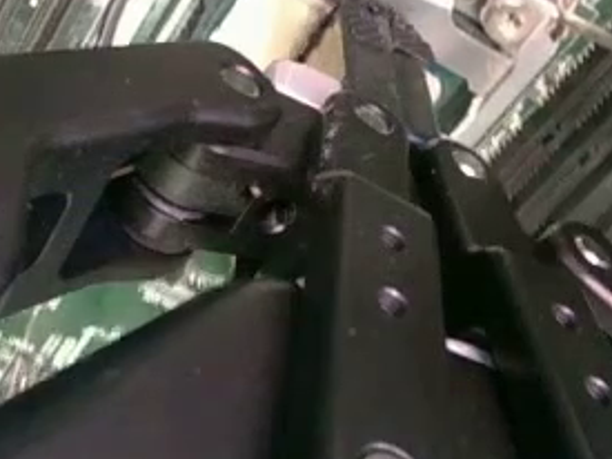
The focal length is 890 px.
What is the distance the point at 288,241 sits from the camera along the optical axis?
10.2 centimetres

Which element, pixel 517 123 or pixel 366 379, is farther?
pixel 517 123

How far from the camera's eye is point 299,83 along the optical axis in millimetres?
130

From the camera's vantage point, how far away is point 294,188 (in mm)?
114

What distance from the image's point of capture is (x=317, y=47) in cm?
15.4

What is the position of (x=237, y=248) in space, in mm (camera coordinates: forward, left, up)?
(114, 9, -2)

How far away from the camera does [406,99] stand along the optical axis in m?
0.14

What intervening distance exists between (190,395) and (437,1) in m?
0.10

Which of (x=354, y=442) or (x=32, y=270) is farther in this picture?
(x=32, y=270)

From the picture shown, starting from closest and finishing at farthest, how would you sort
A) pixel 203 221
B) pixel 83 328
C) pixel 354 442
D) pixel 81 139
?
pixel 354 442 < pixel 81 139 < pixel 203 221 < pixel 83 328

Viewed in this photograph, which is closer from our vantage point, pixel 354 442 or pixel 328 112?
pixel 354 442

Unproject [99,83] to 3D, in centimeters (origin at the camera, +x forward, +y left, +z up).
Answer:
(9.6, 2.3, 1.6)

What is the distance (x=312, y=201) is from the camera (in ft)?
0.33

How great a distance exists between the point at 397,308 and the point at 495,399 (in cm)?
1.5

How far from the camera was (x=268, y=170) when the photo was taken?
0.11 meters

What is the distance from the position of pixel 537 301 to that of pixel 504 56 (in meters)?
0.07

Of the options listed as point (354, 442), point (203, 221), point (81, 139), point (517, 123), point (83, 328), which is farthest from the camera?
point (83, 328)

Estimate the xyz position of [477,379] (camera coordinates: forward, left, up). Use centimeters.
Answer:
(9.2, -1.7, -1.5)

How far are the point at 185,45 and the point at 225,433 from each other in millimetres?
58

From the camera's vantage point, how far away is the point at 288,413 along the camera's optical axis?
0.07 metres

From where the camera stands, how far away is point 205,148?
0.344 ft

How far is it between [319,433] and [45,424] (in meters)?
0.02
